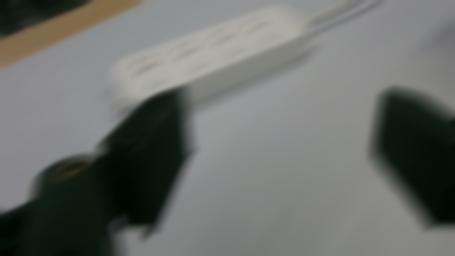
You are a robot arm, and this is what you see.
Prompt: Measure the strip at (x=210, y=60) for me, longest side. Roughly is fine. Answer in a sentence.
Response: Judging from the image, the strip at (x=210, y=60) is about 0.20 m long.

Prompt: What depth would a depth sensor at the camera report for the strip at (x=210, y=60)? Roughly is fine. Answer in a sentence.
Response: The z-distance from the camera to the strip at (x=210, y=60) is 0.28 m.

